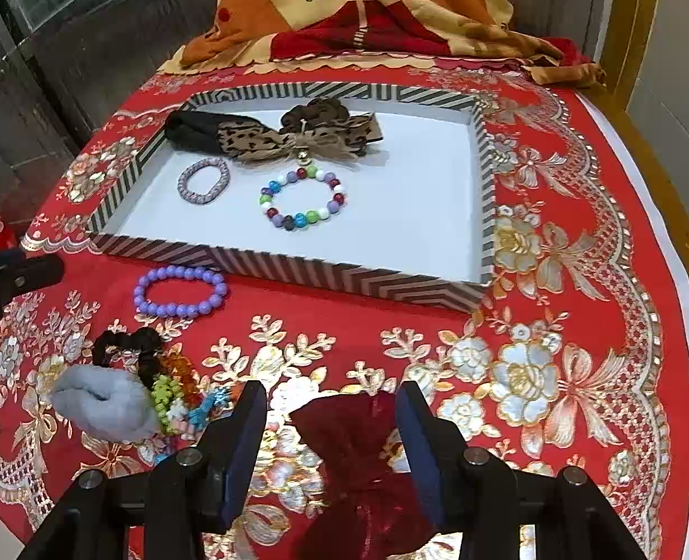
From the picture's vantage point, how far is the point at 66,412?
16.0cm

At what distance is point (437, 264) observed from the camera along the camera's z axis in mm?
236

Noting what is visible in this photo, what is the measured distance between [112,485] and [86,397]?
0.468 ft

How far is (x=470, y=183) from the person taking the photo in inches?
10.90

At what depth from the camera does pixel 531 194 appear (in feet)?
0.89

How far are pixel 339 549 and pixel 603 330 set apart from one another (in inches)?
8.85

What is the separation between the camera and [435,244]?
246 millimetres

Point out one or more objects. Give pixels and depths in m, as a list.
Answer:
- tray [367,279]: 0.205 m
- headband [194,131]: 0.319 m

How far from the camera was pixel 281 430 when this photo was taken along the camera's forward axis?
0.19 m

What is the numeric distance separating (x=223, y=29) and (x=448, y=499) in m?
0.71

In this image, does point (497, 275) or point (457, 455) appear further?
point (497, 275)

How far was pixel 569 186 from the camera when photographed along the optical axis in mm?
274

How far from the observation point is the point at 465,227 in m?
0.25

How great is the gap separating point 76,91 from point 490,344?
1.37 metres

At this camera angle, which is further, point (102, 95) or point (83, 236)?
point (102, 95)

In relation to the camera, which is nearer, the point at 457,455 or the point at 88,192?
the point at 457,455

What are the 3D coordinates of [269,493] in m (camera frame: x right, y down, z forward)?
(-0.042, 0.122, 0.166)

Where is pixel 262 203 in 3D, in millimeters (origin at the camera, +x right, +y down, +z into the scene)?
(-67, -64, 274)
